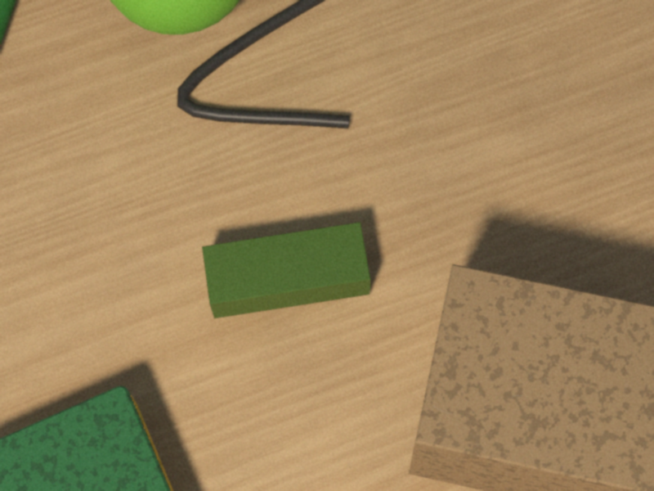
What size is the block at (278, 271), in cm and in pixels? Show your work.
True size ≈ 6.6 cm
Opposite edges: (207, 282), (366, 258)
Apparent size = sqrt((366 - 207)^2 + (282 - 258)^2) = 161 px
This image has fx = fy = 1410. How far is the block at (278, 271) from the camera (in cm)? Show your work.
Depth = focal length * true size / apparent size = 1410 * 6.6 / 161 = 57.8 cm
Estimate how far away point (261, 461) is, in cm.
57.4
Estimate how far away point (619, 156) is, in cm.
61.5
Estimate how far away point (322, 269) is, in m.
0.577
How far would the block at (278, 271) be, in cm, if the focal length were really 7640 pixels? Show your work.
Depth = focal length * true size / apparent size = 7640 * 6.6 / 161 = 313.2 cm
